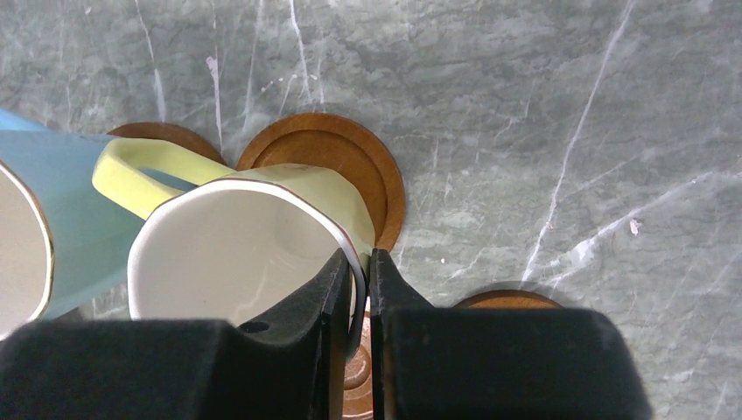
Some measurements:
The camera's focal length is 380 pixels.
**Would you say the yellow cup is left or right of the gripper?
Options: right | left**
left

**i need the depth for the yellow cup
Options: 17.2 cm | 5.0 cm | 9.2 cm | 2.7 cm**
17.2 cm

